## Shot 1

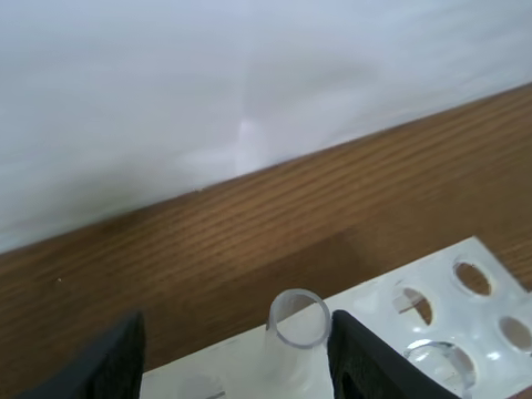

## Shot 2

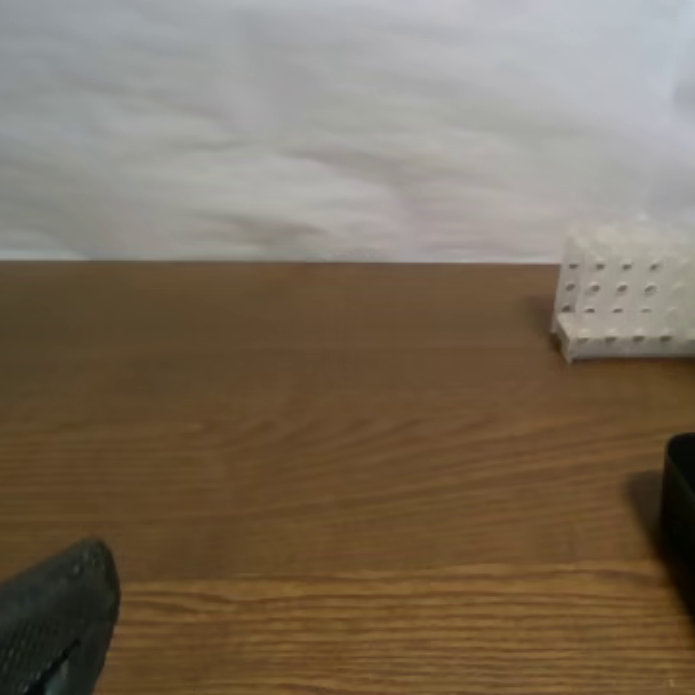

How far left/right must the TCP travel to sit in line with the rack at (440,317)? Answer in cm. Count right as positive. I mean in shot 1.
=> 7.6
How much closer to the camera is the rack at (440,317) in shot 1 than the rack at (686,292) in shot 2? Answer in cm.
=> 33.1
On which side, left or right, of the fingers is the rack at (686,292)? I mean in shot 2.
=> right
